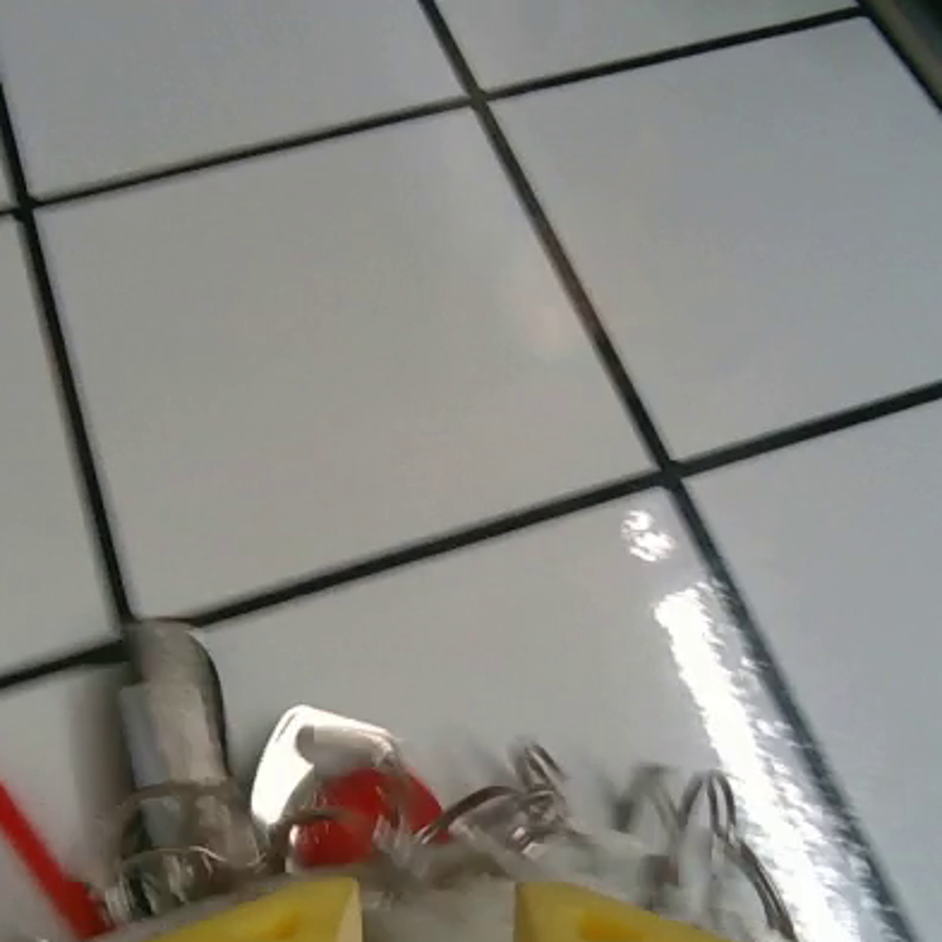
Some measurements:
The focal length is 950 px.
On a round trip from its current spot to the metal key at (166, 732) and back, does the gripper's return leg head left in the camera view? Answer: No.
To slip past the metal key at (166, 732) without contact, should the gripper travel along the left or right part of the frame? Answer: Right.
